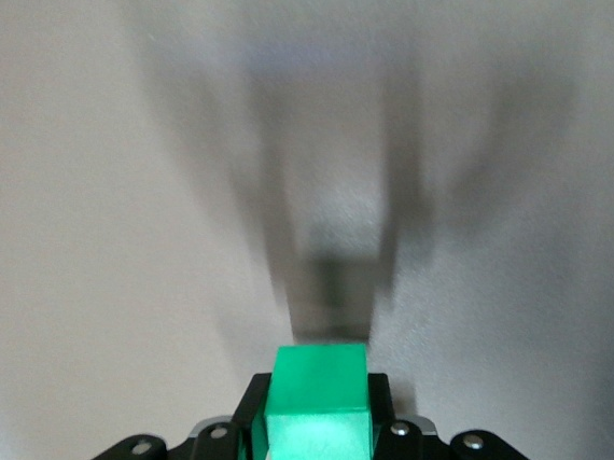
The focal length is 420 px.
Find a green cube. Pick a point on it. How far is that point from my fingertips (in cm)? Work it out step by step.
Where the fingertips would meet: pixel (320, 394), depth: about 16.4 cm
Green cube: pixel (317, 407), depth: about 13.4 cm
Ahead = object depth - fingertip depth = 13.4 - 16.4 = -3.0 cm
Right of the fingertips: about 0.1 cm
Down from the fingertips: about -0.7 cm
Straight-line distance = sqrt(ahead^2 + right^2 + down^2) = sqrt((-3.0)^2 + 0.1^2 + (-0.7)^2) = 3.1 cm
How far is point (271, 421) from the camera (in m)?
0.132
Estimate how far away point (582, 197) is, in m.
0.151
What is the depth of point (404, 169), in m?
0.150
